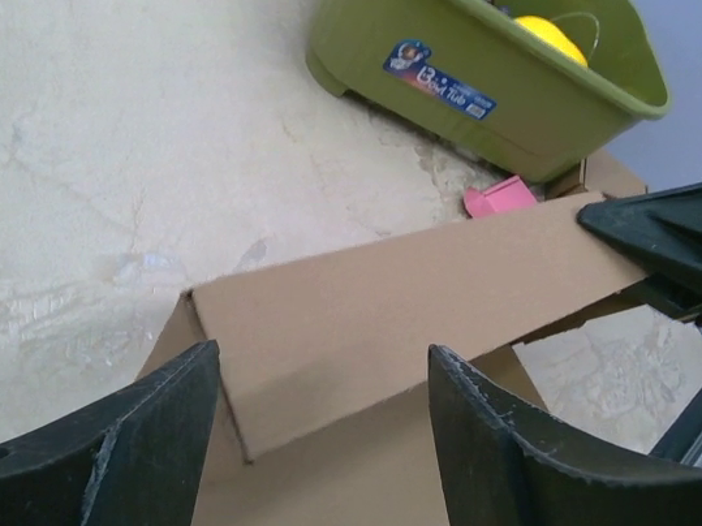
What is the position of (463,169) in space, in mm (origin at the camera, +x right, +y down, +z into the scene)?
(129, -107, 587)

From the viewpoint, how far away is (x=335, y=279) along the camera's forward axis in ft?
0.637

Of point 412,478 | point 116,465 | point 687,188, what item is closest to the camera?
point 116,465

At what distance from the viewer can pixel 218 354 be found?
15.0 cm

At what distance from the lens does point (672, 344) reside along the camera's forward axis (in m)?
0.621

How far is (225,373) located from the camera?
16.0 centimetres

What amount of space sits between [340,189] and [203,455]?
373mm

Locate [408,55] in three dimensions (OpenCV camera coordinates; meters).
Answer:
(0.054, -0.194, 0.475)

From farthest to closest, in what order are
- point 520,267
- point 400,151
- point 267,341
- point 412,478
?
point 400,151, point 412,478, point 520,267, point 267,341

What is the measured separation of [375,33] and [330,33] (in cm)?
5.2

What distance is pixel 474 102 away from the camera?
0.509 m

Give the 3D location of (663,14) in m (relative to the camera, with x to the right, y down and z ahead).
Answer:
(0.401, -0.318, 0.650)

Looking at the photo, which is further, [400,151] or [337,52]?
[400,151]

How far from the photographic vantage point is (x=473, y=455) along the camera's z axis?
0.316ft

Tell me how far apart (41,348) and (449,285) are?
0.248 m

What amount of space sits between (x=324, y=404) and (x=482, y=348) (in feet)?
0.243

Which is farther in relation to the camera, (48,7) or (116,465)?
(48,7)

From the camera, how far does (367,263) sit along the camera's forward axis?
20.5cm

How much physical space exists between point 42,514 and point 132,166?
1.212ft

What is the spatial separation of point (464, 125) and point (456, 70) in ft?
0.232

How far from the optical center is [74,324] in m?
0.317

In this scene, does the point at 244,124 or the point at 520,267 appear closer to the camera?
the point at 520,267

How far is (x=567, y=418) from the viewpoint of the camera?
0.478m
